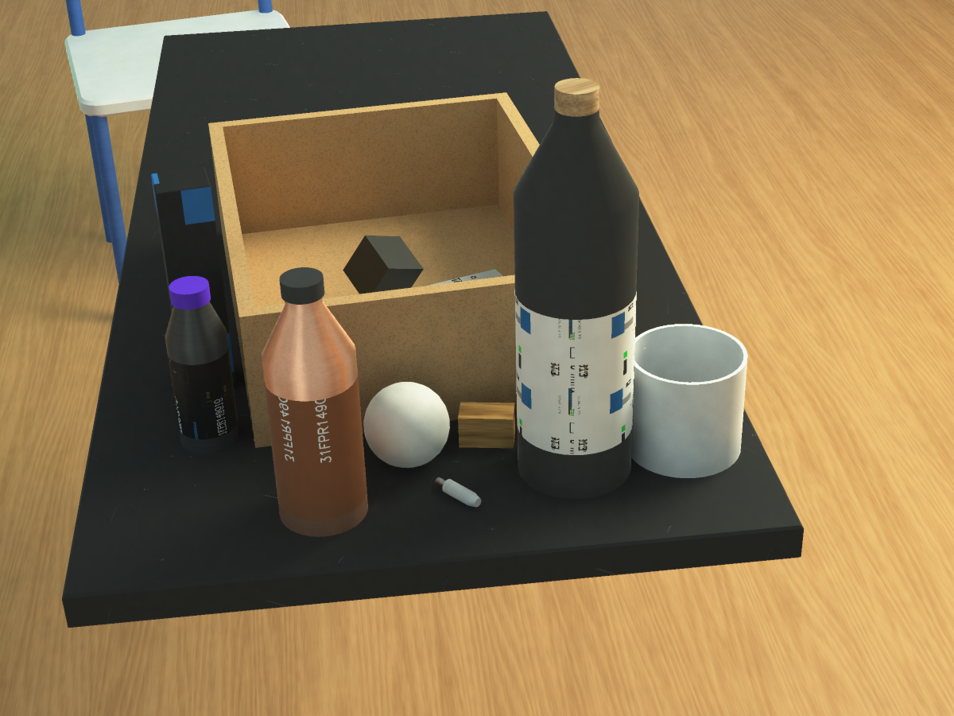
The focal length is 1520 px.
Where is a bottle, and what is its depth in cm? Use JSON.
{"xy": [200, 370], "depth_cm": 117.3}
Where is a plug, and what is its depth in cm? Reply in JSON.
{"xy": [459, 492], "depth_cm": 114.4}
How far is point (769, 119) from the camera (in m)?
3.770
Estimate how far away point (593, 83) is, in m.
1.031
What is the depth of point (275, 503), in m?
1.155
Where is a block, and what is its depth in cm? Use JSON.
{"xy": [382, 265], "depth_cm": 131.9}
